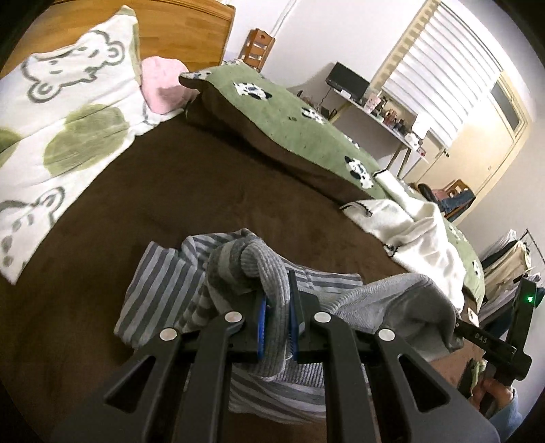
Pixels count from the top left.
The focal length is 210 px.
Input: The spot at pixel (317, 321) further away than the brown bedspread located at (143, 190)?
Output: No.
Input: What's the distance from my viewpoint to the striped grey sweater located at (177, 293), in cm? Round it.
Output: 25 cm.
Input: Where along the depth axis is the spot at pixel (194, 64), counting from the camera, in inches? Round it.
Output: 27 in.
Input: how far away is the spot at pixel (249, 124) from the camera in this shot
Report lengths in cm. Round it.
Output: 52 cm.
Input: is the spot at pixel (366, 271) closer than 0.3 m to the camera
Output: No.
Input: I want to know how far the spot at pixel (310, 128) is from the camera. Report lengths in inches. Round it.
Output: 23 in.
